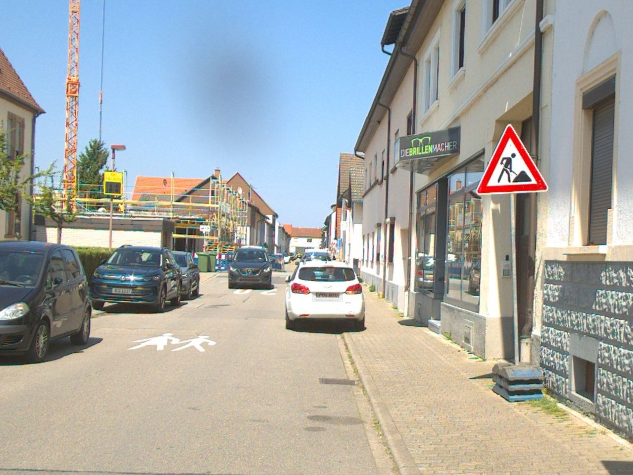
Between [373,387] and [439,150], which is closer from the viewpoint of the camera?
[373,387]

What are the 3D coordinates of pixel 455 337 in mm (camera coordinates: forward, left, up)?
(16109, -2649, -1803)

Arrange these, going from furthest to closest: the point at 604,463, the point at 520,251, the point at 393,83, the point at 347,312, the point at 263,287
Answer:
the point at 263,287, the point at 393,83, the point at 347,312, the point at 520,251, the point at 604,463

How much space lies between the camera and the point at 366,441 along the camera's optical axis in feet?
24.7

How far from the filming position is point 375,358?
1385 cm

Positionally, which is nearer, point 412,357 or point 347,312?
point 412,357

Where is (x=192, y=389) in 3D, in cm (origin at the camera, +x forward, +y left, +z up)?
(1022, 146, -171)

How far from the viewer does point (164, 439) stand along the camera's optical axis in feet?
24.0

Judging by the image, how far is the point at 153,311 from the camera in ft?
78.3

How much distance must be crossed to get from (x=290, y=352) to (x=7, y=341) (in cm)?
481

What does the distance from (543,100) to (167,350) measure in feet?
24.8

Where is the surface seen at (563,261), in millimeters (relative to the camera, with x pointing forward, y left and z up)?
(9258, -2717, -250)

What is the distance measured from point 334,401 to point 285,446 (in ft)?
7.97

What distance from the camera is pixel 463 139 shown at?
52.8 ft

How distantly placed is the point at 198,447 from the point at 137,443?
50cm

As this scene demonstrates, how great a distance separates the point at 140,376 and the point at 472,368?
15.1 feet

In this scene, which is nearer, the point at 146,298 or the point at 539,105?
the point at 539,105

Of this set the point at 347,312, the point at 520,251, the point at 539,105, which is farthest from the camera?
the point at 347,312

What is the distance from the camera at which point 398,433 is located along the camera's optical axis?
7738 millimetres

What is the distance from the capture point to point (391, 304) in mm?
28746

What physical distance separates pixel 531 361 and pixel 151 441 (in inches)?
195

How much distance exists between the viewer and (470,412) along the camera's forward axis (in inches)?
344

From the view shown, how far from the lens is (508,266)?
13.1 meters
